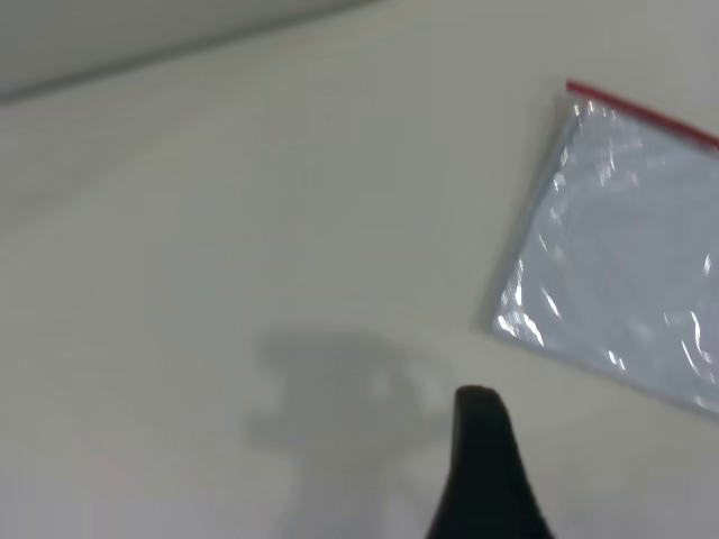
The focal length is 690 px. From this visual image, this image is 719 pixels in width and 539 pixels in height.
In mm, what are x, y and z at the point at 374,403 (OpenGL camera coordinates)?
(6, -102, -554)

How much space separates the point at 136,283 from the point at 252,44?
22.6 centimetres

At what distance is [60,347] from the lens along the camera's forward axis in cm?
55.9

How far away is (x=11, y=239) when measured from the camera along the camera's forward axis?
0.571m

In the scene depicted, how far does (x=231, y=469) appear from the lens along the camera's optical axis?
1.793 feet

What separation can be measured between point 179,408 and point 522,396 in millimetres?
276

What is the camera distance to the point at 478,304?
22.21 inches

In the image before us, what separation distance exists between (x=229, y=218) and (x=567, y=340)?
0.295 meters

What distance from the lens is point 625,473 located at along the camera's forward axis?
0.547 metres

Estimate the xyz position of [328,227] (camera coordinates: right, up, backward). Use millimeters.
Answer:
(-32, 42, -573)

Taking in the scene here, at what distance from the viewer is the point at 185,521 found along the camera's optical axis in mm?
541

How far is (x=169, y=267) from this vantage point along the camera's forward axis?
0.568 m

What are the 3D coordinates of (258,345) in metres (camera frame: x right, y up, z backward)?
(-0.088, -0.055, -0.560)

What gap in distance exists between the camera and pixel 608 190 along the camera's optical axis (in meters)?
0.575

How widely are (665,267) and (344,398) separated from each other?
0.928 feet

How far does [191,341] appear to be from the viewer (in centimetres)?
56.0

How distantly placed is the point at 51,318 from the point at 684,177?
20.91 inches

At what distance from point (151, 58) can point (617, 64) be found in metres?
0.396
